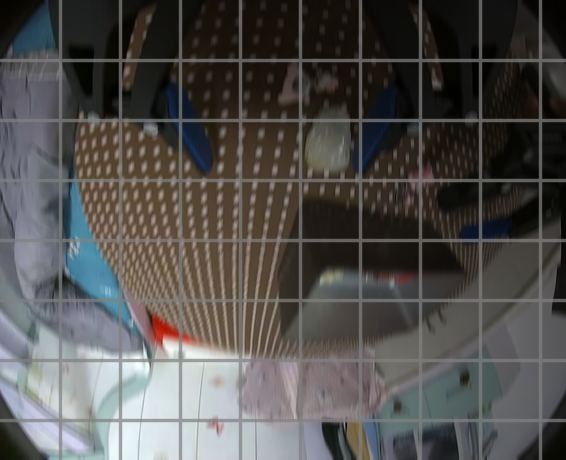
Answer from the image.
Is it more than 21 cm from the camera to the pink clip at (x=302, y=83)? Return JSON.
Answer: {"value": false}
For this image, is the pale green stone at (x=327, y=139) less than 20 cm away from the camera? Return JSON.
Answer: {"value": true}
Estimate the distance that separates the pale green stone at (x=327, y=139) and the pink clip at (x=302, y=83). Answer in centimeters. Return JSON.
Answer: {"value_cm": 3.8}
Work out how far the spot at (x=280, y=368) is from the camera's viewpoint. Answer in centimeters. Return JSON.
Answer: {"value_cm": 81.6}
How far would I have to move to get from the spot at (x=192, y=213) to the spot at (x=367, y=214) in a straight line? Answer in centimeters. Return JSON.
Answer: {"value_cm": 13.7}
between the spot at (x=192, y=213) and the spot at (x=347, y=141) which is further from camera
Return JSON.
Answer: {"value": "spot at (x=192, y=213)"}
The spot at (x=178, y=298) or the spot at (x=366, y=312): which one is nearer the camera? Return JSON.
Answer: {"value": "spot at (x=366, y=312)"}
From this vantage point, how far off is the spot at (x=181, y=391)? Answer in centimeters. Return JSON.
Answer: {"value_cm": 107.0}
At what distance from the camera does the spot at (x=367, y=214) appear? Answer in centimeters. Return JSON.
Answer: {"value_cm": 16.2}
